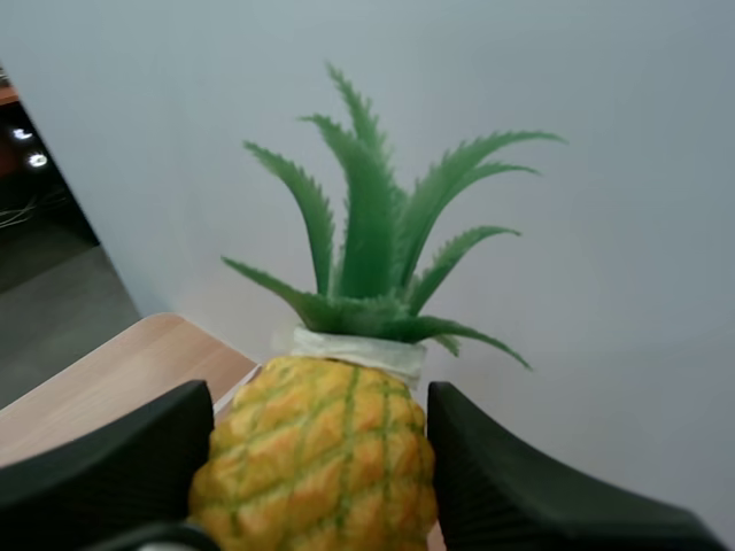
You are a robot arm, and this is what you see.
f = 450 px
Prompt: If I drew a straight line from the point at [459, 84] to the point at [35, 262], how long would it be, in cm? Reply in plain English.
Response: About 257.2 cm.

Prompt: Would you say the point at [409, 53] is behind the point at [35, 262], depth-wise, from the camera's view?
Response: no

Prompt: Need to know the nearer one: the point at [90, 490] or the point at [0, 390]. Reply in plain English.
Response: I'd say the point at [90, 490].

Prompt: Between the point at [459, 84] and the point at [55, 237], how much farther out is the latter, in cm? Reply in plain English.
Response: Looks like 209.4 cm.

Prompt: How far from the point at [55, 237] is the point at [409, 53], in cm? Reply in plain English.
Response: Looks like 268.2 cm.

